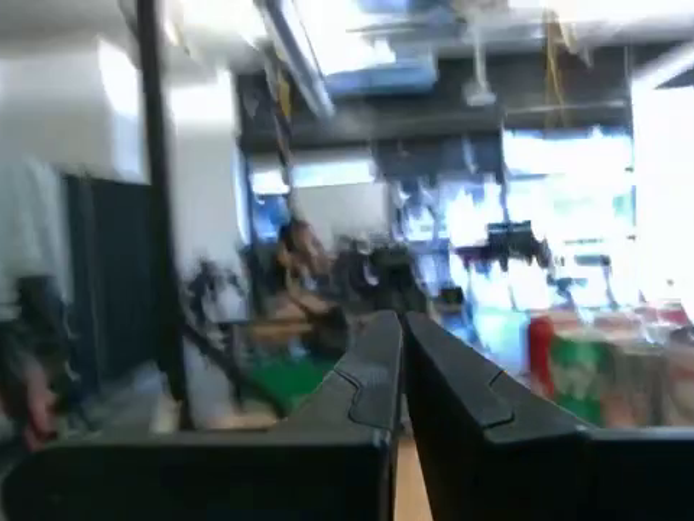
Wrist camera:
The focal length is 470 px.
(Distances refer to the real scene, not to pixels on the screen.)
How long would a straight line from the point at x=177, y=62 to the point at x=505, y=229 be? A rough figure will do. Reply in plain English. The actual distance between the point at x=177, y=62 and the point at x=505, y=229 is close to 2.9 m.
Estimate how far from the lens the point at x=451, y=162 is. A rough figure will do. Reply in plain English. The image puts the point at x=451, y=162 at a depth of 4.1 m.
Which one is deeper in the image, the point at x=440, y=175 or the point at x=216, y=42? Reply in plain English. Of the point at x=216, y=42 and the point at x=440, y=175, the one with the larger depth is the point at x=440, y=175.
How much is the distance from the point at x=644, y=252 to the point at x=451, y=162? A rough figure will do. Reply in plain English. In the real scene, the point at x=644, y=252 and the point at x=451, y=162 are separated by 1.8 m, point to point.
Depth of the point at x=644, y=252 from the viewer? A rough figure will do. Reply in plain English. Measured from the camera, the point at x=644, y=252 is 3.9 m away.
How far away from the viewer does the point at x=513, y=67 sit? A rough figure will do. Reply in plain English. Measured from the camera, the point at x=513, y=67 is 4.0 m away.
